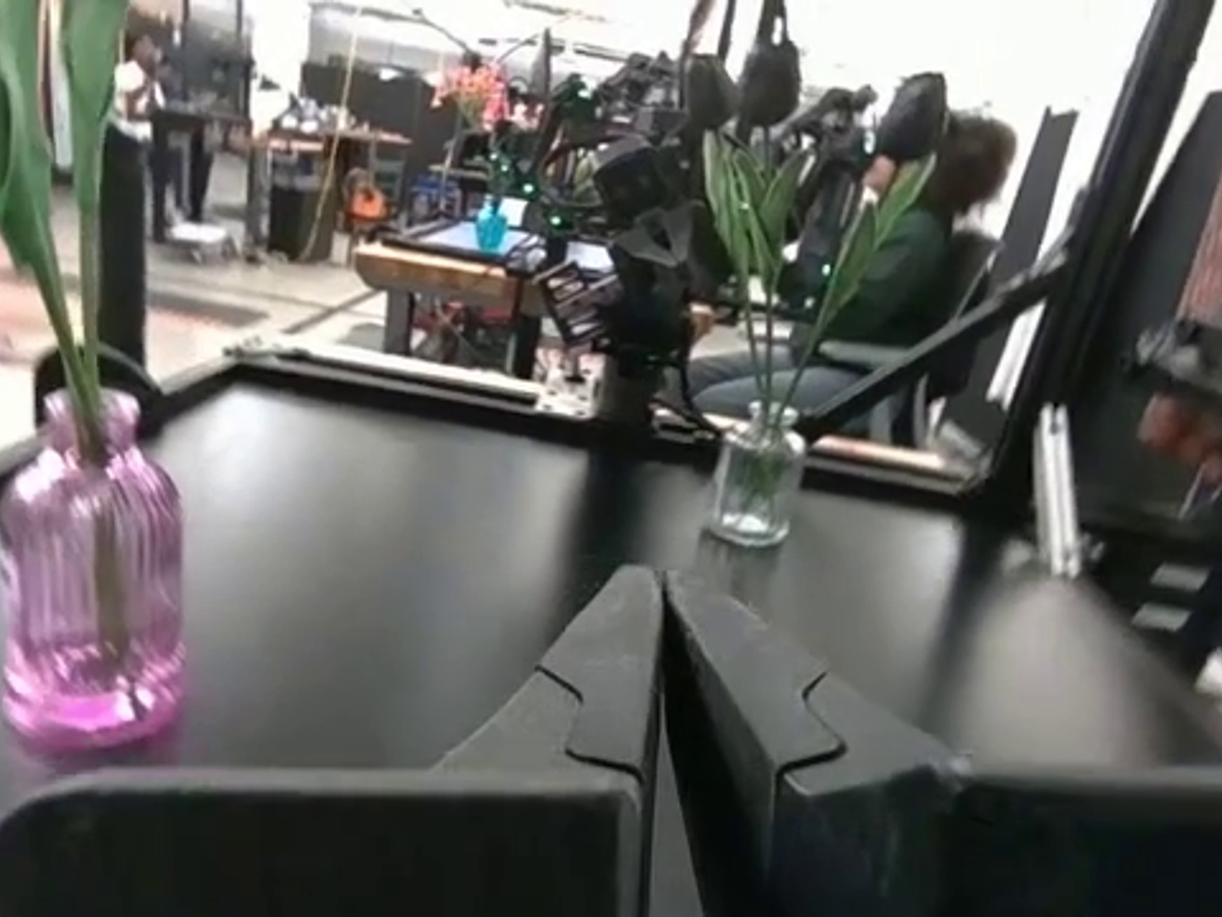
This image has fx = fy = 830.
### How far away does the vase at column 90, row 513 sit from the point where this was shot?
28.8 cm

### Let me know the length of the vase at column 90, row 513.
10.8 cm

